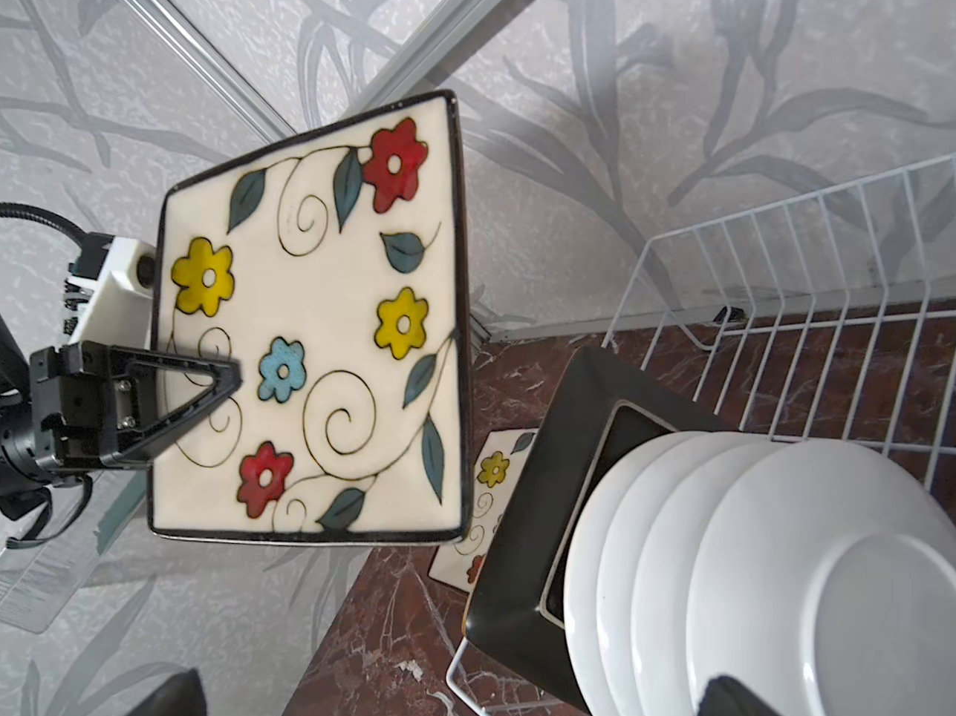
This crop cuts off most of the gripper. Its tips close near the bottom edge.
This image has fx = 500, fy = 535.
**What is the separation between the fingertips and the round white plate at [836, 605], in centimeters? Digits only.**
22.0

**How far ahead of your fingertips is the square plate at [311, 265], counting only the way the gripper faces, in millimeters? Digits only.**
229

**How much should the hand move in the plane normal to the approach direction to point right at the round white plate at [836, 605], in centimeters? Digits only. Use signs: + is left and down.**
[-17.7, +8.5]

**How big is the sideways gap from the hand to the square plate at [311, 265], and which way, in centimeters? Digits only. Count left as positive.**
+7.2

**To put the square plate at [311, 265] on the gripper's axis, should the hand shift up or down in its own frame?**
up

